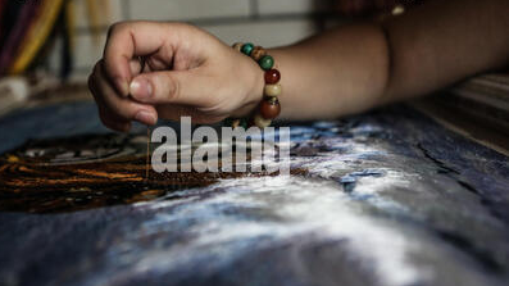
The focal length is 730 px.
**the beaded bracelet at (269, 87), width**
2.4 inches

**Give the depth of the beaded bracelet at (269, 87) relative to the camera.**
21.0 inches

